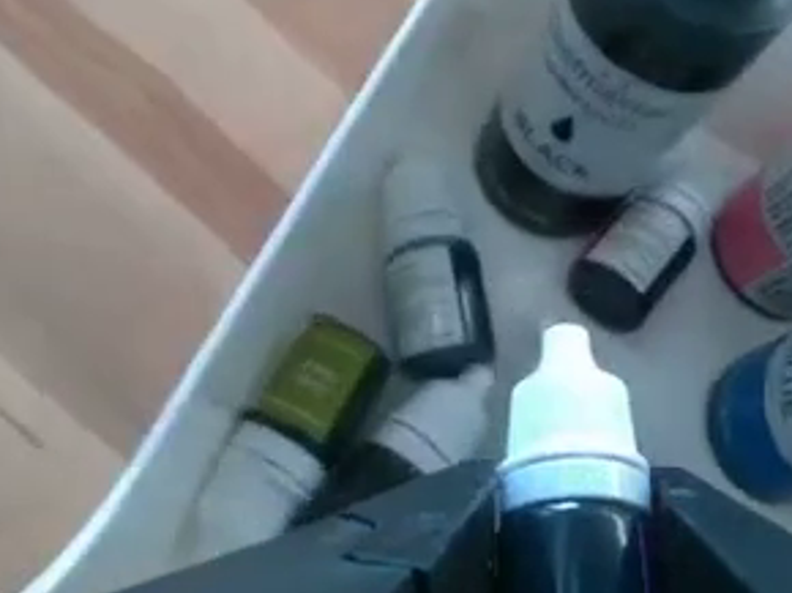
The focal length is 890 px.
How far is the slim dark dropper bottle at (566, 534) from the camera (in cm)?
9.2
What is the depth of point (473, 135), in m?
0.193
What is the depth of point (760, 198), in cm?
18.1
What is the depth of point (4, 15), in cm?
17.7
